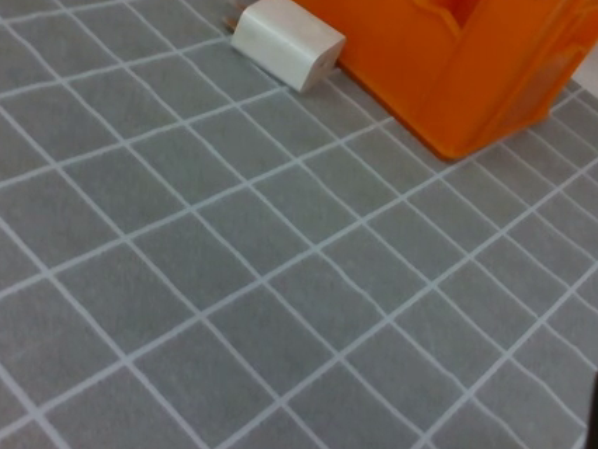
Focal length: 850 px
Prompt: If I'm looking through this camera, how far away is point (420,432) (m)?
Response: roughly 0.340 m

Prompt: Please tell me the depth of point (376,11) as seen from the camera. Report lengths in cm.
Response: roughly 48.3 cm

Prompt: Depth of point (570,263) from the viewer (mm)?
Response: roughly 461 mm

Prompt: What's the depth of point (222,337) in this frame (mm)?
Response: roughly 334 mm

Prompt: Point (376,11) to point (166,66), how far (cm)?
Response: roughly 12.8 cm

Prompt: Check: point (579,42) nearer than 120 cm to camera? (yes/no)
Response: yes

